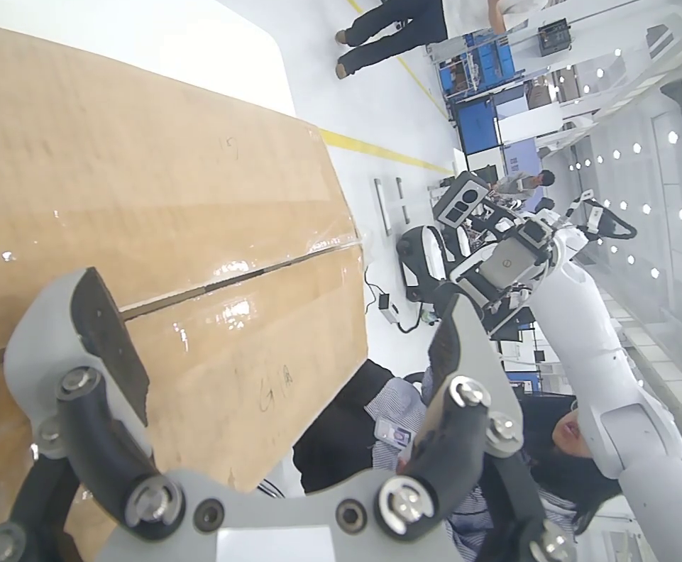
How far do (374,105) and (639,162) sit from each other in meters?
5.52

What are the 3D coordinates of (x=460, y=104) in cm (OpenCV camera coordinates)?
(244.7, -362.4, 727.0)

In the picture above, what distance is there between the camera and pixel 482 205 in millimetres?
457

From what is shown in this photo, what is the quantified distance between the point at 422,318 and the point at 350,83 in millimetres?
2302

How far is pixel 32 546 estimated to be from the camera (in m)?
0.05

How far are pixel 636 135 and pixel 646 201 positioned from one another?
118.5 cm

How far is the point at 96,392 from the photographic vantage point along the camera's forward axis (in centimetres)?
6.6

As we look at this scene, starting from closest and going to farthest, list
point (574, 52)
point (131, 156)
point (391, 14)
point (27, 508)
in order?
point (27, 508), point (131, 156), point (391, 14), point (574, 52)

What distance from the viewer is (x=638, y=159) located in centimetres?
619.4

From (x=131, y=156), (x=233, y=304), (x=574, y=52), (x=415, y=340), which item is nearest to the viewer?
(x=131, y=156)

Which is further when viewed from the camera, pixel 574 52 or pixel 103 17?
pixel 574 52

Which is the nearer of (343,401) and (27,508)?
(27,508)

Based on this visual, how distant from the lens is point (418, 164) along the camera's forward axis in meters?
4.68

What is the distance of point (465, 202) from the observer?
44.6cm

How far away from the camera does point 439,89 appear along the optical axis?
6839 mm

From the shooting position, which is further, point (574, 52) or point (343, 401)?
point (574, 52)

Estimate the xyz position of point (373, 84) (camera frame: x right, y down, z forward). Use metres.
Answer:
(0.330, -1.965, 3.434)

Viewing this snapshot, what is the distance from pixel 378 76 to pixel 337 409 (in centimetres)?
378.8

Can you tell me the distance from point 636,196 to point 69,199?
26.619ft

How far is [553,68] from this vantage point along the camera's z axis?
6.73 metres

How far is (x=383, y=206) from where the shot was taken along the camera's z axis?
3161mm

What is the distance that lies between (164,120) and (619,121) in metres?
8.57

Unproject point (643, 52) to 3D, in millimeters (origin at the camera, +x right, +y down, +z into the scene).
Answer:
(5033, -3762, 5806)
